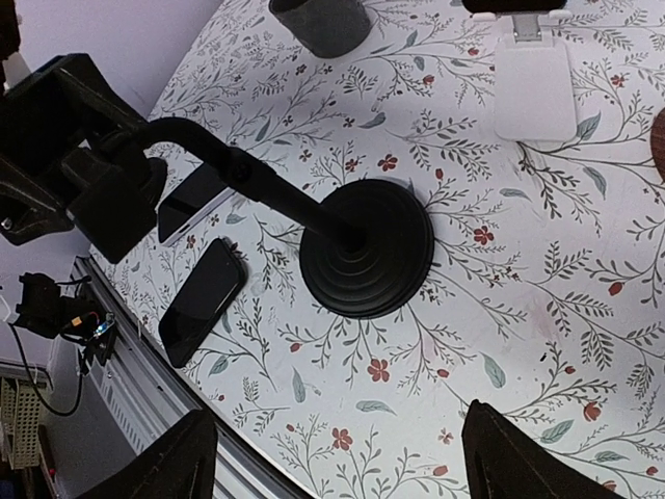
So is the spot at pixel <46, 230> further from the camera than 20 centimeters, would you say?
no
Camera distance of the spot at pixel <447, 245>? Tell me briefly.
Roughly 24.8 centimeters.
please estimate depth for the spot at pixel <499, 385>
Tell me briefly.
20.2 centimeters, roughly.
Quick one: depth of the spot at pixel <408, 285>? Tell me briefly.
I'd say 24.4 centimeters.
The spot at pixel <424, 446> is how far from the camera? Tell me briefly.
Maybe 21.4 centimeters.
